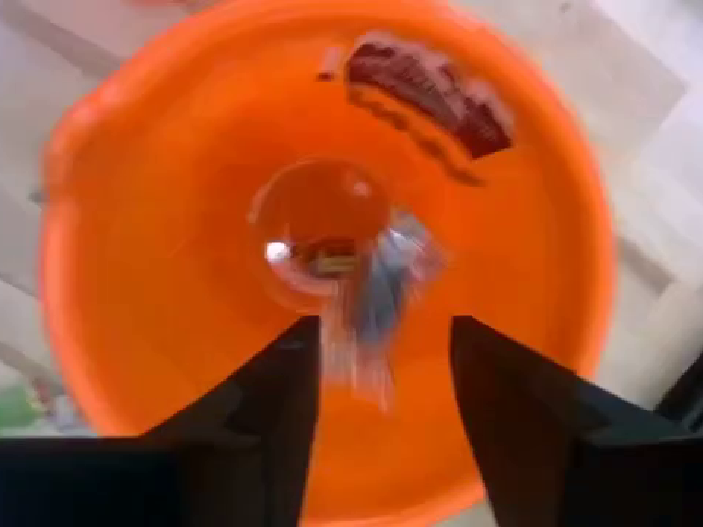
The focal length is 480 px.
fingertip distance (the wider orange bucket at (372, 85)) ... 10.7 cm
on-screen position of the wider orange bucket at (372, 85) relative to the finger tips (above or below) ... above
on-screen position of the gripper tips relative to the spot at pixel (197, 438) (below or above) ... above
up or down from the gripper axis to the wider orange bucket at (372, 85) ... up
